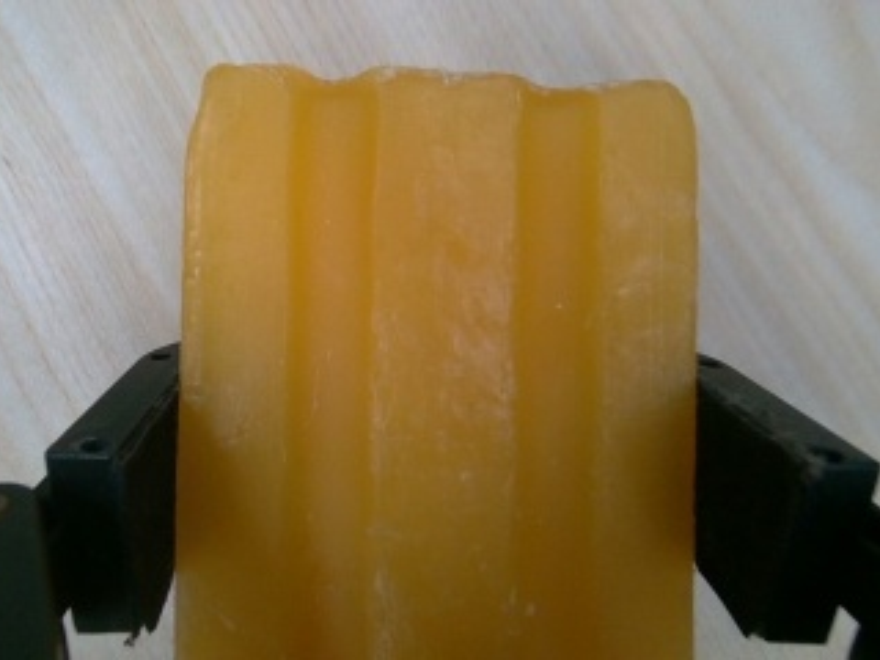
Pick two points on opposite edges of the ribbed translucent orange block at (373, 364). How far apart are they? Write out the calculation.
Physical size: about 6.5 cm
Edges: (184, 362), (693, 368)
Apparent size = sqrt((693 - 184)^2 + (368 - 362)^2) = 509 px
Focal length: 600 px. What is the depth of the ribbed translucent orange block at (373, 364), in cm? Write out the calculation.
Depth = focal length * physical size / apparent size = 600 * 6.5 / 509 = 7.7 cm
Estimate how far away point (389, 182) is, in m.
0.074
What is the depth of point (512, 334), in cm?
7.4
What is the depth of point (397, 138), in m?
0.074
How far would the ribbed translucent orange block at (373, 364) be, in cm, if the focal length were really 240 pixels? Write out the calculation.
Depth = focal length * physical size / apparent size = 240 * 6.5 / 509 = 3.1 cm
